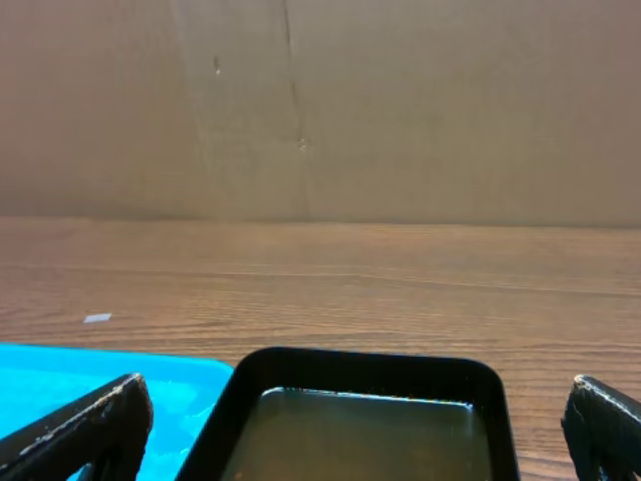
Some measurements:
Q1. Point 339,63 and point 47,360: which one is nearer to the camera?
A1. Point 339,63 and point 47,360 differ in depth, and the closer of them is point 47,360.

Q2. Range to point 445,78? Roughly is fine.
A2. Relative to the camera, point 445,78 sits at a depth of 21 inches.

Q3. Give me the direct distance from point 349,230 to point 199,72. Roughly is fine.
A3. Measured in 3D, the distance from point 349,230 to point 199,72 is 12 inches.

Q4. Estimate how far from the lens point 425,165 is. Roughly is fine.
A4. The scene depth at point 425,165 is 23 inches.

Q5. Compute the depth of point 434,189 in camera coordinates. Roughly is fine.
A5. In camera coordinates, point 434,189 has a depth of 24 inches.

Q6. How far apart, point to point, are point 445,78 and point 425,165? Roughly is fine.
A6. Measured in 3D, the distance from point 445,78 to point 425,165 is 5 inches.

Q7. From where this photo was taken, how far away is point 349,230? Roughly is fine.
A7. Seen from the camera, point 349,230 lies at a depth of 25 inches.

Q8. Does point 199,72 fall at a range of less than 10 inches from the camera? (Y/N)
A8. N

